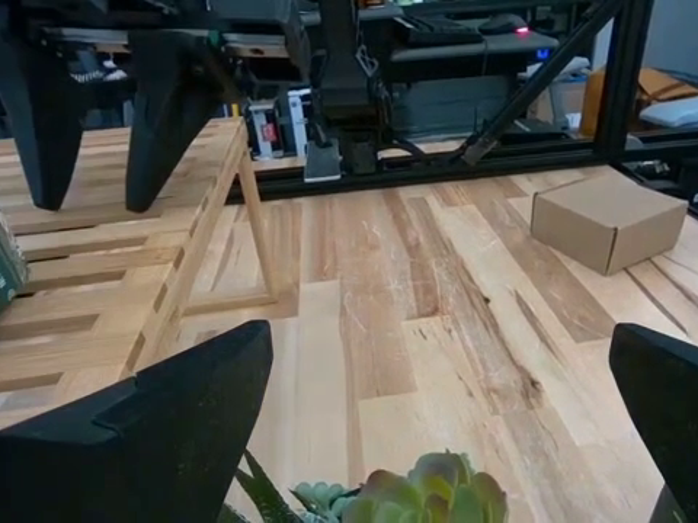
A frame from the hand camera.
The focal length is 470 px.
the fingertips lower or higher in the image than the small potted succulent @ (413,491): higher
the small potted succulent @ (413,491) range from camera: 196 millimeters
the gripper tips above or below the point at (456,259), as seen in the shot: below
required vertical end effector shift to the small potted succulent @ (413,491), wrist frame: down: 100 millimeters
